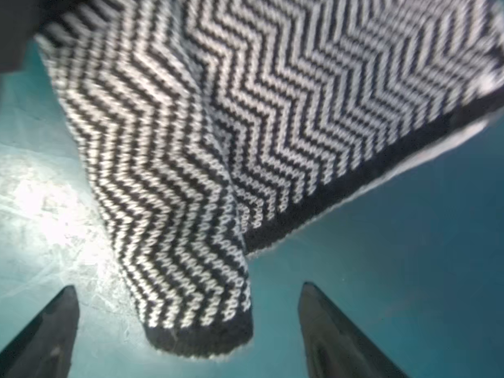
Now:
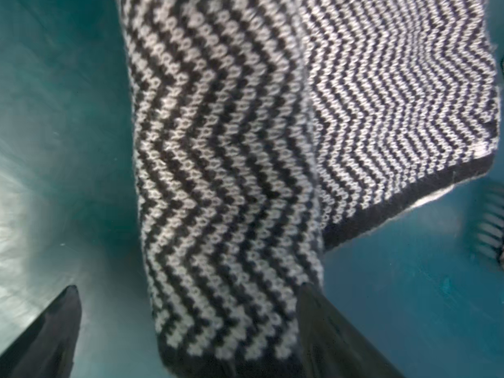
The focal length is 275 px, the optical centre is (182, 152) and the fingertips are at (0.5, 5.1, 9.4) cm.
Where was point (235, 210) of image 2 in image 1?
[165, 217]
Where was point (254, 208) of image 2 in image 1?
[179, 212]
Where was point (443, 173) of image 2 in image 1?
[436, 123]
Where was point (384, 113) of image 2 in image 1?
[335, 84]
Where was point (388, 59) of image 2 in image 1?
[327, 30]
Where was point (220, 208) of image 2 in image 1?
[151, 218]
